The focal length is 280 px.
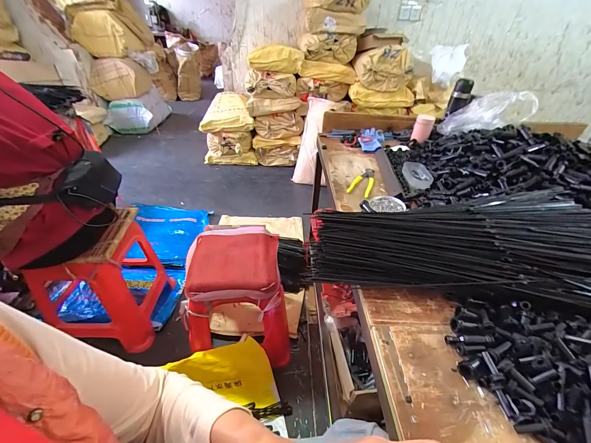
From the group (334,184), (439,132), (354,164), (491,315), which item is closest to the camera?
(491,315)

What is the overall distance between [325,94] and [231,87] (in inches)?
38.01

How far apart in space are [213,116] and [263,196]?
0.826 m

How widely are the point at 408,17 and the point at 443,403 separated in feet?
8.445

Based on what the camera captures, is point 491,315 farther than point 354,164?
No

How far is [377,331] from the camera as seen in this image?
1.465 feet

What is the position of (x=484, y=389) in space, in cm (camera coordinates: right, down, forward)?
(26.2, 23.3, 38.3)

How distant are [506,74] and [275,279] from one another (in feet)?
8.235

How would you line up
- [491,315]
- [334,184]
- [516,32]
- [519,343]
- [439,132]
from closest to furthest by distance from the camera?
[519,343]
[491,315]
[334,184]
[439,132]
[516,32]

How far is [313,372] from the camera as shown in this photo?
1074 millimetres

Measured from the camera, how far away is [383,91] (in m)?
1.853

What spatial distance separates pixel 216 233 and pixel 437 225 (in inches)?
29.07

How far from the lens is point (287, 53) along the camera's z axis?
205.9cm

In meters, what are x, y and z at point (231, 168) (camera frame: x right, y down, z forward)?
(-0.542, -0.450, 2.341)

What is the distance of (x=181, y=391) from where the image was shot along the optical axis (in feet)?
1.108

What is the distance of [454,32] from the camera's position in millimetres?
2065

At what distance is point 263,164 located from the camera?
2.391 m

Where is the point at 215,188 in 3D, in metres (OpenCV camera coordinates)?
(-0.596, -0.248, 2.053)

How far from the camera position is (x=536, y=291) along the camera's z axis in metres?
0.439

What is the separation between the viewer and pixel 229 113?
219.8 cm

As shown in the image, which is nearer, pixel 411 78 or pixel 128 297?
pixel 128 297

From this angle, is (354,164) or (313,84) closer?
(354,164)

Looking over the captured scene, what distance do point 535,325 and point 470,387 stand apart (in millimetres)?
143
